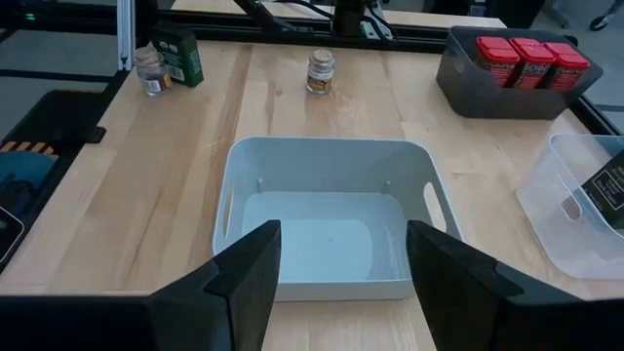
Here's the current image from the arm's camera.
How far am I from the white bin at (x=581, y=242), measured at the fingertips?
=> Something like 312 millimetres.
